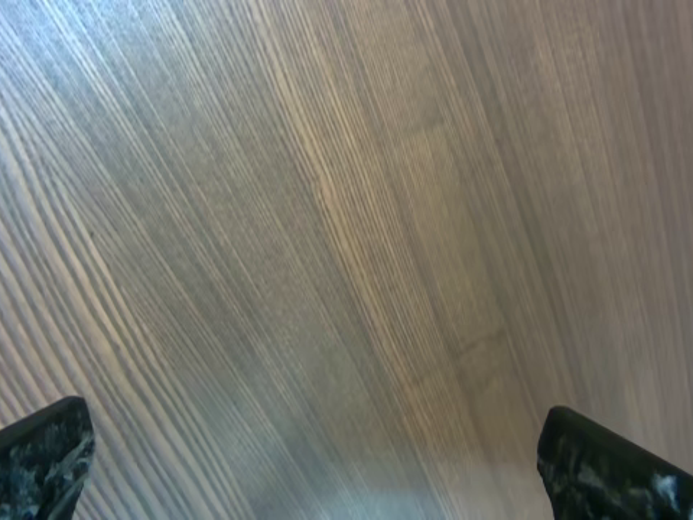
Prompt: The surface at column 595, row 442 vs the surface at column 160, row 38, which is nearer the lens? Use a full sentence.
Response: Weighing the surface at column 595, row 442 against the surface at column 160, row 38 for camera distance, the nearer is the surface at column 595, row 442.

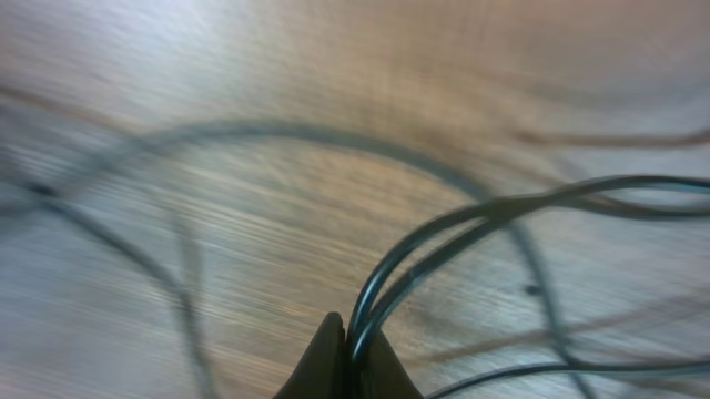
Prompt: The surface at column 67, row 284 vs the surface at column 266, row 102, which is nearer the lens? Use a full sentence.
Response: Weighing the surface at column 67, row 284 against the surface at column 266, row 102 for camera distance, the nearer is the surface at column 266, row 102.

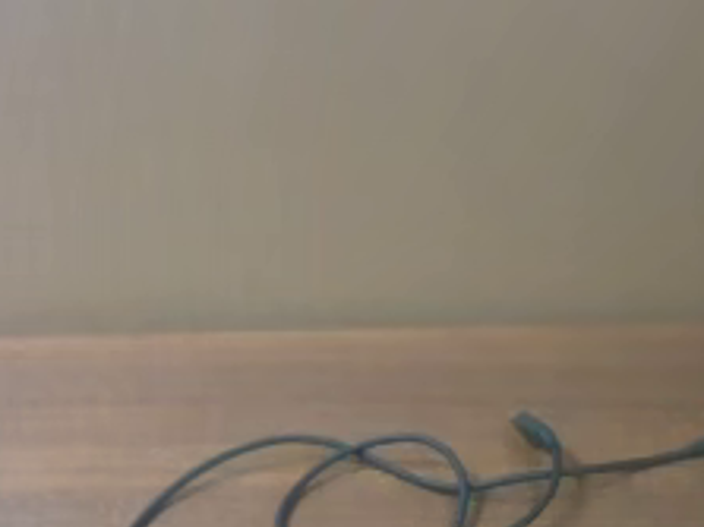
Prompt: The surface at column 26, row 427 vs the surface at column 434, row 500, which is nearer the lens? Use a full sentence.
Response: Weighing the surface at column 26, row 427 against the surface at column 434, row 500 for camera distance, the nearer is the surface at column 434, row 500.

